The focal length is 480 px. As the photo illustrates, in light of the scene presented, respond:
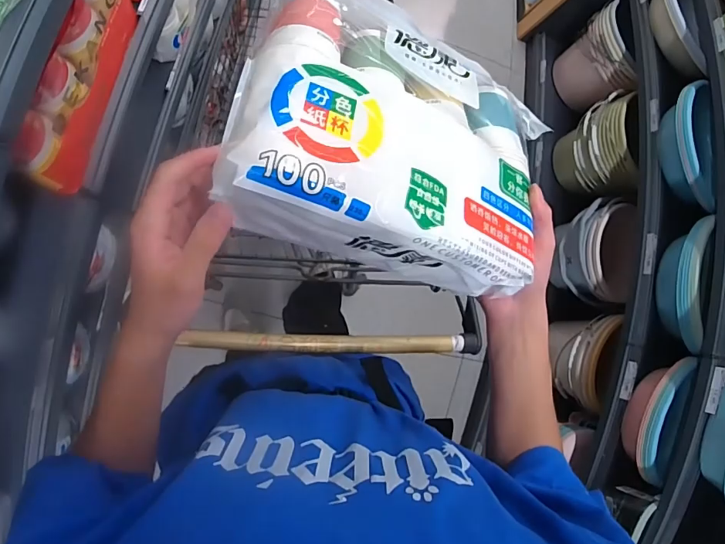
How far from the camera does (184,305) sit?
0.32 m

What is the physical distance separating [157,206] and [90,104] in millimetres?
318

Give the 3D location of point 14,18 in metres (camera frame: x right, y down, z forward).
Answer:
(-0.259, -0.190, 0.251)

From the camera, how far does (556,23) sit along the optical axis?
5.571ft

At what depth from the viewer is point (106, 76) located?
49.7cm

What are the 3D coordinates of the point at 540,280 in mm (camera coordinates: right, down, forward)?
(179, 11, 455)

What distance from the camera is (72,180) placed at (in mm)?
514

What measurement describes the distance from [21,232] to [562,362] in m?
1.62

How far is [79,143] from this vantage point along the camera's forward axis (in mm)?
503

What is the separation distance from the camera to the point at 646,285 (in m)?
1.21

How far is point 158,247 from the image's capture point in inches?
12.03

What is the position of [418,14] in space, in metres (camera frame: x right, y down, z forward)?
(0.286, -1.110, 1.872)

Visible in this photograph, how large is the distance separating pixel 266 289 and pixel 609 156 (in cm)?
127.7

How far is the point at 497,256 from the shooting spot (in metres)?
0.38

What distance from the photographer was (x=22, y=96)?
0.917 feet
